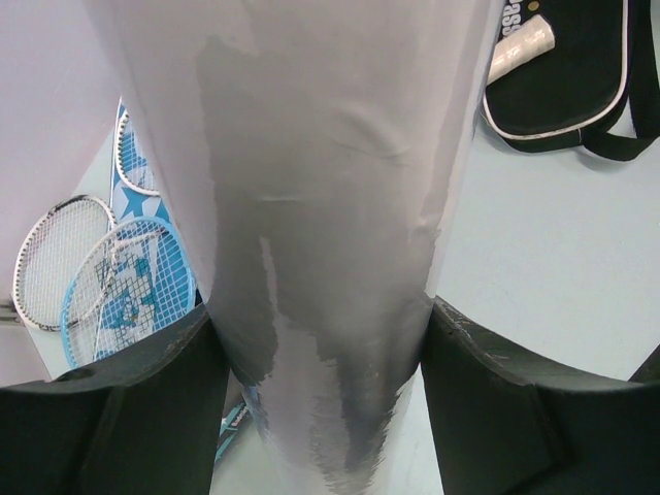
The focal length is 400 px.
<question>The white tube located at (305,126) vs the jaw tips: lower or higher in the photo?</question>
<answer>The white tube located at (305,126) is higher in the photo.</answer>
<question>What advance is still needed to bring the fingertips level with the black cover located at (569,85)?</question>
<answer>0.227m more.</answer>
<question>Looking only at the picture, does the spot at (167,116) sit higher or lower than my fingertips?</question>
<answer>In the picture, the spot at (167,116) appears higher than the fingertips.</answer>
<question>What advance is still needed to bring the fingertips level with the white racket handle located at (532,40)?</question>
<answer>0.259m more.</answer>
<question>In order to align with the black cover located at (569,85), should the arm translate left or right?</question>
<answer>Right for the black cover located at (569,85).</answer>
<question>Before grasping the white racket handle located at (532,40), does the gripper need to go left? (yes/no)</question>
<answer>No.</answer>
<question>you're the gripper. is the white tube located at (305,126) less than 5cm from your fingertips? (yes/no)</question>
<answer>No.</answer>
